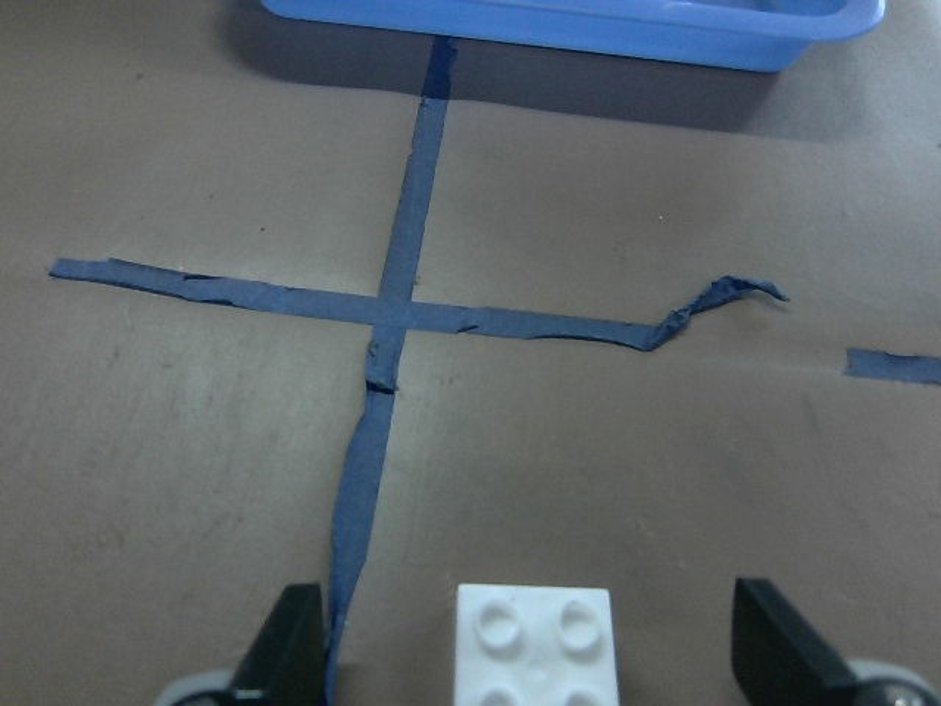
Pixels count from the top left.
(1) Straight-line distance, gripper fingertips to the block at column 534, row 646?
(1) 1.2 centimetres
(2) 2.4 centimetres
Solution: 2
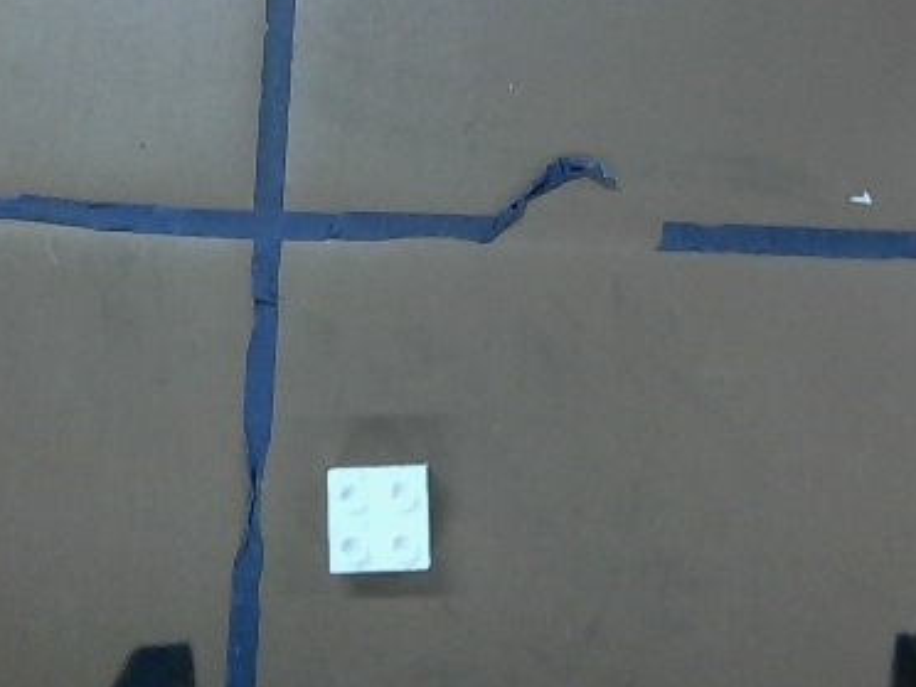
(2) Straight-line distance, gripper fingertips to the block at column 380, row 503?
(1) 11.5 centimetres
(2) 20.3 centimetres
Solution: 2
